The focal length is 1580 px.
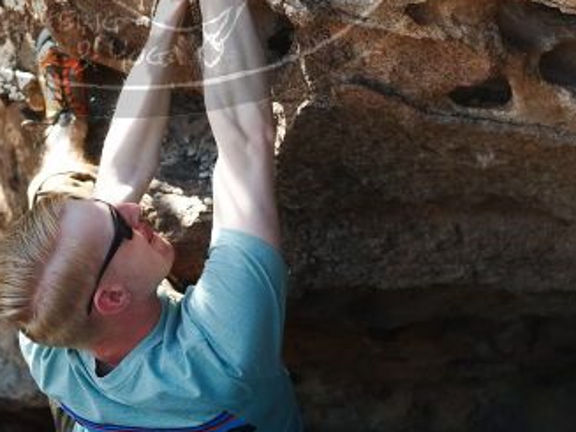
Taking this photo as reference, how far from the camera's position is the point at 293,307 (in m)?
3.85

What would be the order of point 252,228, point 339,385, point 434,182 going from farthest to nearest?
point 339,385, point 434,182, point 252,228

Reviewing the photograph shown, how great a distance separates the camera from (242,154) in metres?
3.05

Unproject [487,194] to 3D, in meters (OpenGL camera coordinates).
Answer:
(0.43, 0.05, -3.54)

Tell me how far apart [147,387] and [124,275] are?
0.21m

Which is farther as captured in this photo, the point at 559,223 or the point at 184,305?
the point at 559,223

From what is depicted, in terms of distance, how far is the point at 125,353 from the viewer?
9.87 feet

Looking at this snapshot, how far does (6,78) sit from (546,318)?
145 centimetres

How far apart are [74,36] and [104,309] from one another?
2.57 feet

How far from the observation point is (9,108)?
3.87m

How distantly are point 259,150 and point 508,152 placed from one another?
1.82 ft

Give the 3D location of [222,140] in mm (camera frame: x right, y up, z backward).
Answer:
(-126, 147, -3073)

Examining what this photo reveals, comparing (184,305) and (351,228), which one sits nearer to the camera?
(184,305)

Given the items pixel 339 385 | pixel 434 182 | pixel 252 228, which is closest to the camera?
pixel 252 228

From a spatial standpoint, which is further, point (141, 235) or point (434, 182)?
point (434, 182)

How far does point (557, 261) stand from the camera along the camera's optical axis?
3639 mm

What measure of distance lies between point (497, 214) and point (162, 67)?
857mm

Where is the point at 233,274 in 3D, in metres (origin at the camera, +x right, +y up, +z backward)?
(-0.10, -0.11, -2.91)

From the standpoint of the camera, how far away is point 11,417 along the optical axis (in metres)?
4.35

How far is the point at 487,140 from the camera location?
3259mm

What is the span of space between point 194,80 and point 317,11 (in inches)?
16.9

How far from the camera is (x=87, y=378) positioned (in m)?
3.08

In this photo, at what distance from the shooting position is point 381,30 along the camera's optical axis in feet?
9.94
